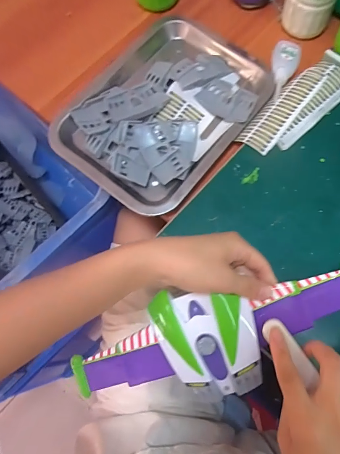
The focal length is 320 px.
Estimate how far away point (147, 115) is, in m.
0.384
